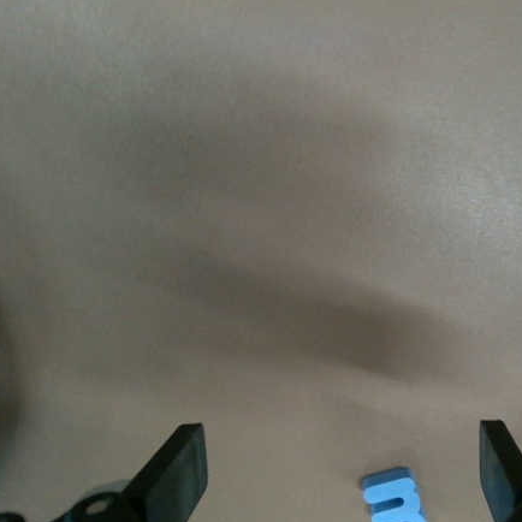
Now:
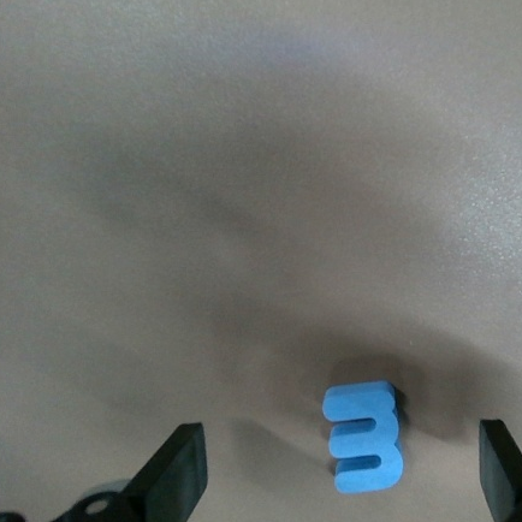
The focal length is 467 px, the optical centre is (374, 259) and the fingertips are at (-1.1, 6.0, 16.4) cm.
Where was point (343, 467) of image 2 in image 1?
out of view
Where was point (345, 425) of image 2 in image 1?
[381, 504]
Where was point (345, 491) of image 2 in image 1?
out of view
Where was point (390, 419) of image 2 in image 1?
[413, 496]
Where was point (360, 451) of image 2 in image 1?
[394, 521]
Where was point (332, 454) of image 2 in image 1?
out of view
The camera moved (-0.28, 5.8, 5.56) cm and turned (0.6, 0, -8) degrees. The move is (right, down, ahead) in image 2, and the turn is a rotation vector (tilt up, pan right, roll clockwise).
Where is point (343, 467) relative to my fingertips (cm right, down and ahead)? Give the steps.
Same point in image 1: out of view, so can't triangulate
Depth by eye ~ 15.7 cm
Right of the camera = (x - centre x) * depth / focal length = (343 - 374) * 15.7 / 467 = -1.0 cm
Down from the camera = (y - centre y) * depth / focal length = (467 - 259) * 15.7 / 467 = 7.0 cm
Offset = (right, down, depth) - fingertips = (-1.0, 7.0, 15.7) - (-1.1, 6.0, 16.4) = (0.1, 1.0, -0.7) cm
Would the fingertips close on that exact spot? yes
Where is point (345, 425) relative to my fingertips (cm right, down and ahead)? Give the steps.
Same point in image 1: (381, 504)
Lens distortion: small
With the camera's turn undone = (381, 504) rotated by (-0.6, 0, 8) degrees = (346, 509)
Shift in y = 509 - 425 = 84 px
Pixels from centre = 509 - 259 = 250 px
Depth = (focal length * move down - pixels from centre * move ahead) / shift = (467 * 5.8 - 250 * 5.56) / 84 = (2708.6 - 1390) / 84 = 1318.6 / 84 = 15.7 cm
Right of the camera = (x - centre x) * depth / focal length = (345 - 374) * 15.7 / 467 = -1.0 cm
Down from the camera = (y - centre y) * depth / focal length = (425 - 259) * 15.7 / 467 = 5.6 cm
Offset = (right, down, depth) - fingertips = (-1.0, 5.6, 15.7) - (-1.1, 6.0, 16.4) = (0.1, -0.4, -0.7) cm
Would the fingertips close on that exact spot? yes
